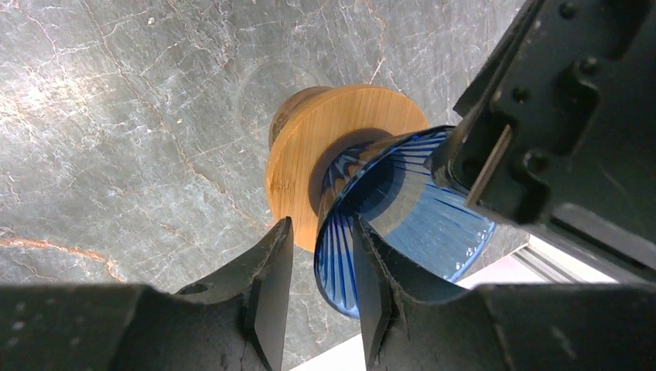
Estimate the camera's range to the point at 443,256.
0.174 m
Is the point at 299,260 nearer to the camera than the point at 225,141, or the other way round?
the point at 225,141
How far is the point at 319,179 from the point at 299,260?
0.241 m
what's the real distance the point at 335,124 to the point at 225,141
0.159 m
Please report the distance between the lens and the point at 335,124.
0.162 m
Range to the point at 319,179?
0.173 m
Based on this photo, what's the distance between the point at 339,63 and the point at 23,215?
0.282 m
Looking at this photo, what's the depth of the point at 23,215?
0.253 m
